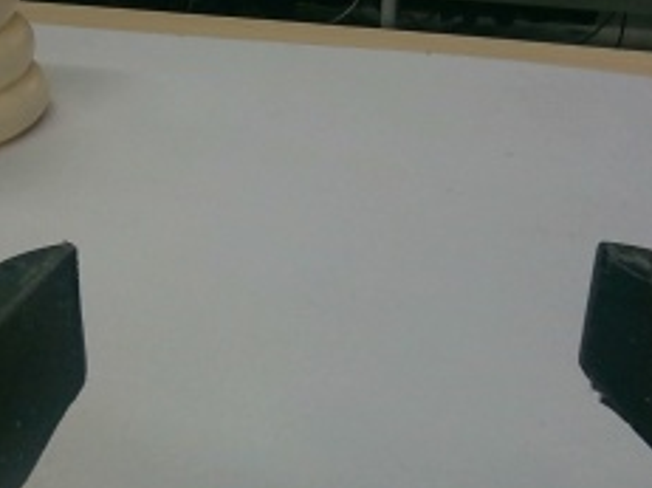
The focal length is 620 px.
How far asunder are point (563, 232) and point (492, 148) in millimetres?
77

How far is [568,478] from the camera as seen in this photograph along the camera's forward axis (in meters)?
0.207

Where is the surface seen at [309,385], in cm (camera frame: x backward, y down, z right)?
(-23.4, 5.3, -0.7)

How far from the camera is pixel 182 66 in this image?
0.449 metres

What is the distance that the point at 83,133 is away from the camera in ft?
1.232

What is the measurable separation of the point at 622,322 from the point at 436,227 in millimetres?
219

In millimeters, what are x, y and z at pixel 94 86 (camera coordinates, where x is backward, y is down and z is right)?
(-425, -113, -166)

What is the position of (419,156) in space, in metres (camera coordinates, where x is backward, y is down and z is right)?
(-0.351, -0.050, 0.052)

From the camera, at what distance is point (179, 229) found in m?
0.303

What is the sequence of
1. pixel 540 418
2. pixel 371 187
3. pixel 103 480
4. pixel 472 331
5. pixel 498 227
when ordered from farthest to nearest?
pixel 371 187 > pixel 498 227 > pixel 472 331 > pixel 540 418 > pixel 103 480

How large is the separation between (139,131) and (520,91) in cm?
24.7

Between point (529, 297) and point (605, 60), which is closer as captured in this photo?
point (529, 297)

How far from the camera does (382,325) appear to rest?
257mm

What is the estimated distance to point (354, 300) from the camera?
0.267 m

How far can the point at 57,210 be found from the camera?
31.5 centimetres

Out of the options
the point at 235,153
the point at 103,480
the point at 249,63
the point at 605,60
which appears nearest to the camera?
the point at 103,480

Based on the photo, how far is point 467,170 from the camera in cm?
34.1

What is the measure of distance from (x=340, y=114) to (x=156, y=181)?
125 millimetres

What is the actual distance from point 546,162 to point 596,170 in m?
0.026

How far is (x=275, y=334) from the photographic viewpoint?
25.3 centimetres

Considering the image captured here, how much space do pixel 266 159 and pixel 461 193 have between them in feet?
0.359

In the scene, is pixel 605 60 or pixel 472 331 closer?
pixel 472 331
